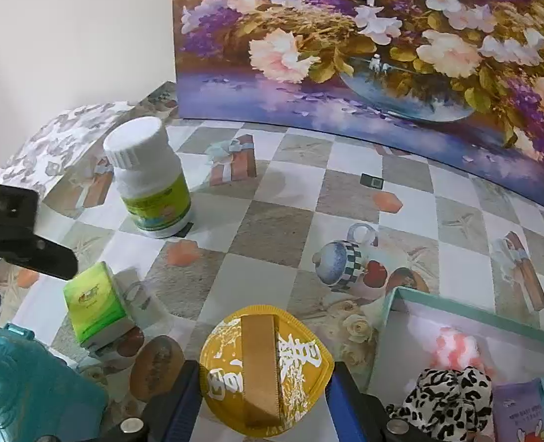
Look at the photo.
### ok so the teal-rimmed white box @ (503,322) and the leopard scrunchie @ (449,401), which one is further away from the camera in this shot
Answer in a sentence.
Of the teal-rimmed white box @ (503,322) and the leopard scrunchie @ (449,401), the one with the larger depth is the teal-rimmed white box.

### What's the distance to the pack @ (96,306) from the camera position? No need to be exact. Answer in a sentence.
The distance between the lens and the pack @ (96,306) is 20 cm.

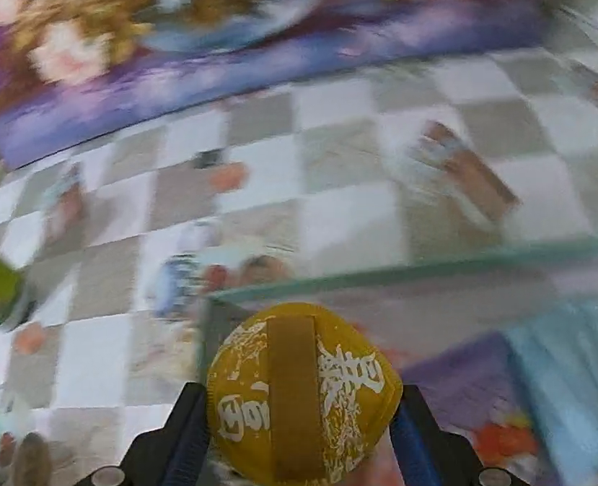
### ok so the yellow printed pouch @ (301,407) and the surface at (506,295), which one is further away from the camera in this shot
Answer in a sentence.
Of the yellow printed pouch @ (301,407) and the surface at (506,295), the one with the larger depth is the surface at (506,295).

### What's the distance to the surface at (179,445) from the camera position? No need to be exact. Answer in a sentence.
The distance between the lens and the surface at (179,445) is 9 cm.

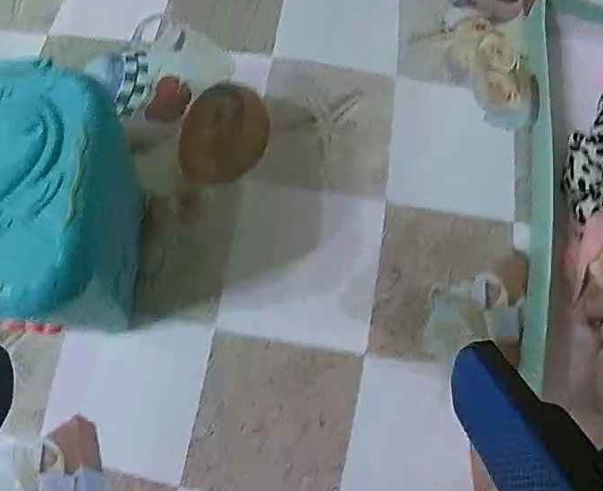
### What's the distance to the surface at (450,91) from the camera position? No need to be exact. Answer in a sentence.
The distance between the lens and the surface at (450,91) is 26 cm.

